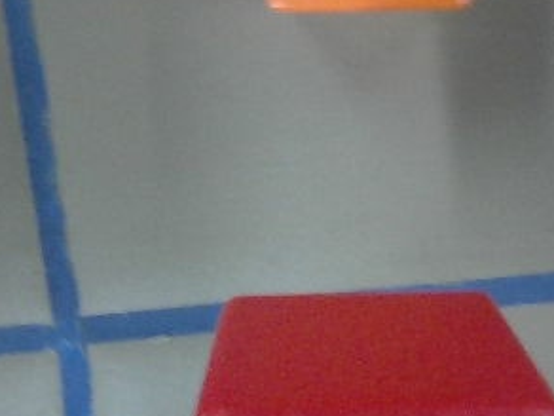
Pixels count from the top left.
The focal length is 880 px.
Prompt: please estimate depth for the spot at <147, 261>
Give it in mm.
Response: 286 mm

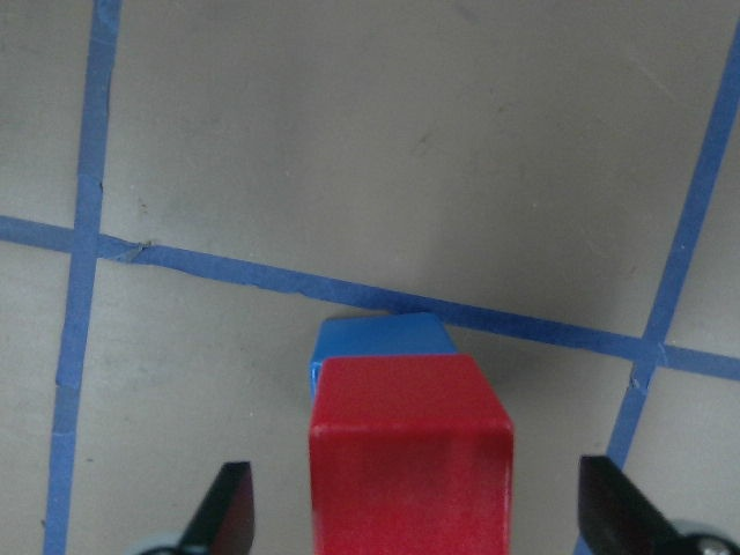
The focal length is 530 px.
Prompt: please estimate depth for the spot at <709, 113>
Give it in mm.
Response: 209 mm

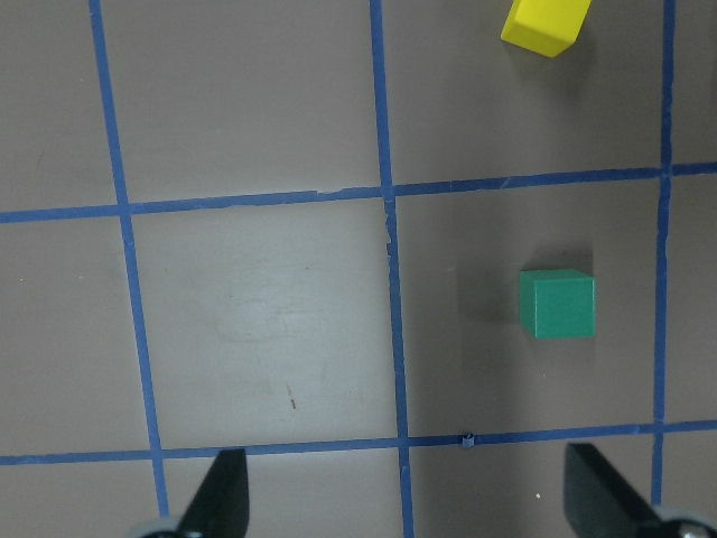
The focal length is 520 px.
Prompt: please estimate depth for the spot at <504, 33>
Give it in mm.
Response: 421 mm

